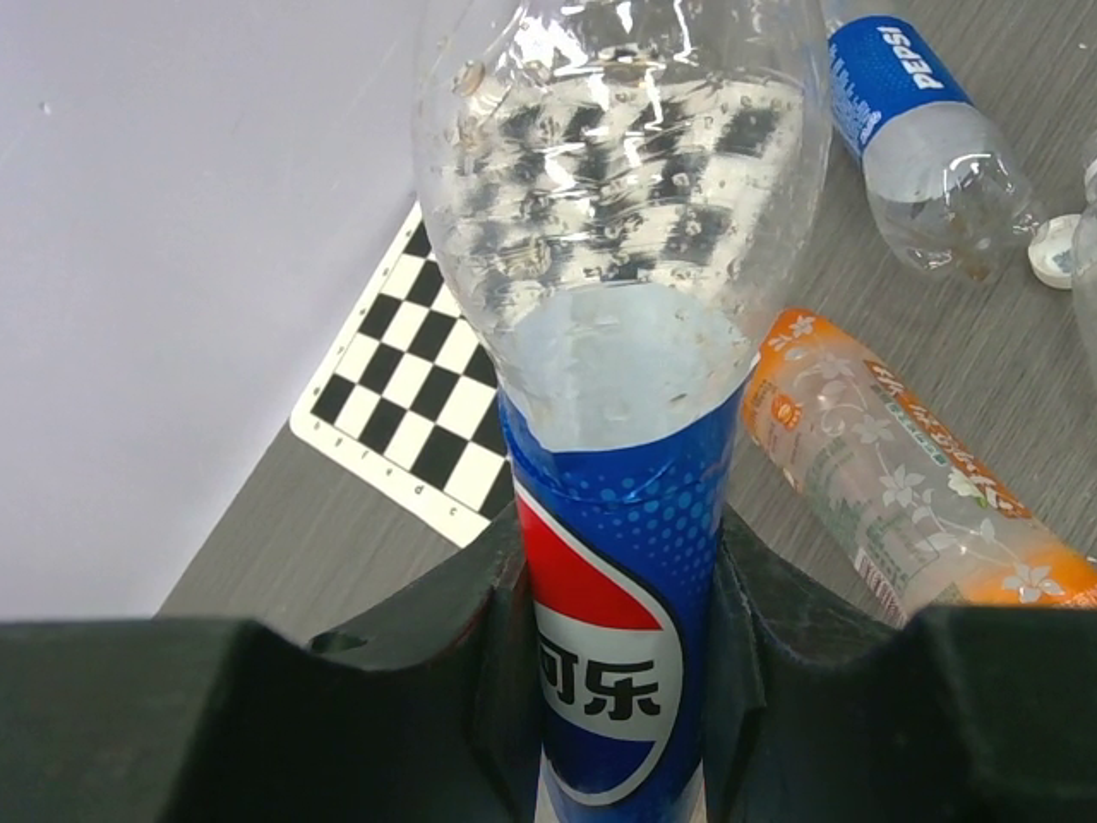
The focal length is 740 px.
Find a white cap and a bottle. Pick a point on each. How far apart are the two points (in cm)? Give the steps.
White cap: pixel (1049, 249), depth ≈ 31.3 cm
Bottle: pixel (950, 189), depth ≈ 29.4 cm
Difference across the image ≈ 5.4 cm
Depth difference = 31.3 − 29.4 = 1.9 cm
Straight-line distance = √(difference across the image² + depth difference²) = √(5.4² + 1.9²) = 5.7 cm
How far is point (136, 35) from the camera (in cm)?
46.6
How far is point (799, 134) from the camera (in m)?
0.089
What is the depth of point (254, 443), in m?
0.619
